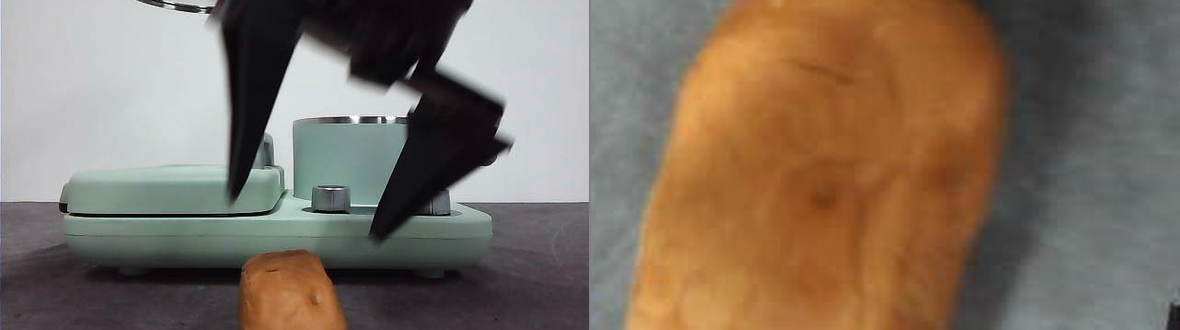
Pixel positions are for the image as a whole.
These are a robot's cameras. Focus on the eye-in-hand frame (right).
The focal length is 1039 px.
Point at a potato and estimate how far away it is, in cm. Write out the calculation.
Location: (816, 240)
Edges: (649, 198), (958, 283)
Size in pixels = √((958 − 649)² + (283 − 198)²) = 320 px
Real size ≈ 4.9 cm
Depth = focal length × real size ÷ size in pixels = 1039 × 4.9 ÷ 320 = 15.9 cm
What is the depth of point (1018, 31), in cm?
18.3
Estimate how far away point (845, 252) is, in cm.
14.4
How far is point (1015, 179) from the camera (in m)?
0.185
